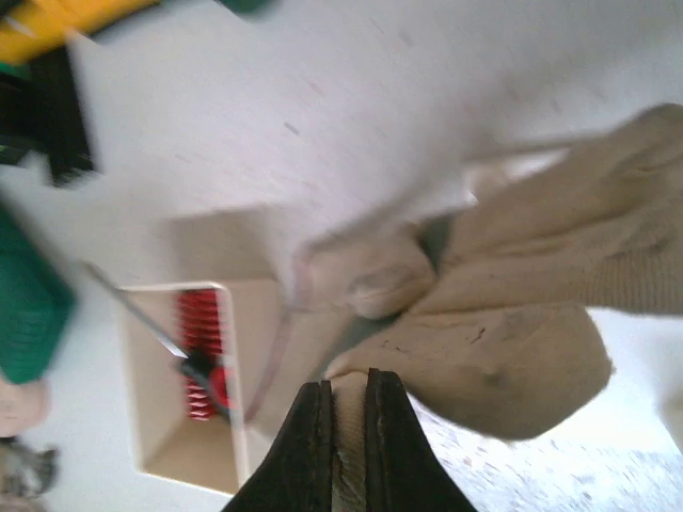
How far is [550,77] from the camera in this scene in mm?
237

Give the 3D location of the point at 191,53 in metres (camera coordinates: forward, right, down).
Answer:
(0.355, -0.127, -0.173)

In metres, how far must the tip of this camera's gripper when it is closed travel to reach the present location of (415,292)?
0.19

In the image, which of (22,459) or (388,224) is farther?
(22,459)

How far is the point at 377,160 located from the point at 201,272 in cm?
18.5

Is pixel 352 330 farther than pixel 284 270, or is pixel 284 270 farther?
pixel 284 270

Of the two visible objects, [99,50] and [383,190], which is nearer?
[383,190]

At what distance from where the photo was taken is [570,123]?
234 mm

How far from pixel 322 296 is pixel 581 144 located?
193 millimetres

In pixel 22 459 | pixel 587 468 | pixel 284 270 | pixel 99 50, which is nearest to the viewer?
pixel 587 468

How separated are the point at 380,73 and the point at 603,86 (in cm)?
13.4

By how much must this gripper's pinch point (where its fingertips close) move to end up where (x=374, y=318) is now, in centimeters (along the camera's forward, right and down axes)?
(19.9, 2.4, 1.2)

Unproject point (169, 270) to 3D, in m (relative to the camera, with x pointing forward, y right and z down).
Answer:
(0.381, -0.156, 0.015)

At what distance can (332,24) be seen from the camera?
29.5 centimetres

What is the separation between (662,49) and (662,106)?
2.9cm

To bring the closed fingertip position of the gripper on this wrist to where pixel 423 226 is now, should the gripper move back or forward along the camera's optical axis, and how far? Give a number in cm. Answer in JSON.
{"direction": "forward", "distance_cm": 18.0}

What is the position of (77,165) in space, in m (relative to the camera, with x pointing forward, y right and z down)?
(0.409, -0.260, -0.088)

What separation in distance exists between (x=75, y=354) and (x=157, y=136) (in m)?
0.27

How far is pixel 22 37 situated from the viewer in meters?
0.40

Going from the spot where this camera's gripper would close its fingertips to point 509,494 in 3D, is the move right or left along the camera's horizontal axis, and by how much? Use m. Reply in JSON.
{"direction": "right", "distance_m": 0.020}

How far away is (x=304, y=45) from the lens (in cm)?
30.7

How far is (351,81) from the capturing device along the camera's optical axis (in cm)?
29.2

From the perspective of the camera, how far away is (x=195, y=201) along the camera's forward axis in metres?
0.36

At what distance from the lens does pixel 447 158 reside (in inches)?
10.47

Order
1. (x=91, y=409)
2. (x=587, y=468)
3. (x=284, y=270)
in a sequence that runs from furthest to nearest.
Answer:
(x=91, y=409) → (x=284, y=270) → (x=587, y=468)

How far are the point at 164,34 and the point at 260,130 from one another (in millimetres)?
142

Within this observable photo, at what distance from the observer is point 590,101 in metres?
0.23
